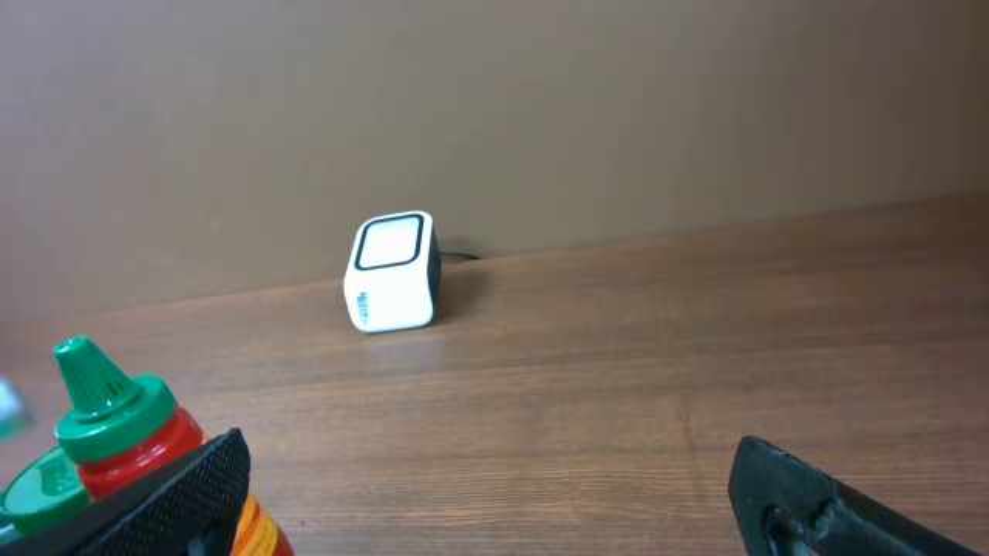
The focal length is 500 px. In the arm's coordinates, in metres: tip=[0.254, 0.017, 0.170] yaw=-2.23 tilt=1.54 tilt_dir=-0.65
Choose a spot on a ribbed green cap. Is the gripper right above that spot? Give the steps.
Ribbed green cap: at (121, 403)
Going straight down, the gripper lands: below the image
Offset right in the image: about -0.147 m
Offset up in the image: about 0.076 m
Image right, in the arm's axes = (cos(yaw), sin(yaw)) = (cos(-2.23), sin(-2.23)) = (-0.612, -0.790)
Image up, in the arm's axes = (-sin(yaw), cos(yaw)) = (0.790, -0.612)
Move = offset right * image right + offset up * image up = -0.147 * (-0.612, -0.790) + 0.076 * (0.790, -0.612) = (0.150, 0.070) m
Target = tip + move = (0.254, 0.017) + (0.150, 0.070) = (0.404, 0.087) m
Length of the move = sqrt(0.150^2 + 0.070^2) = 0.166 m
Lined up (within 0.02 m)? 0.166 >= 0.02, so no
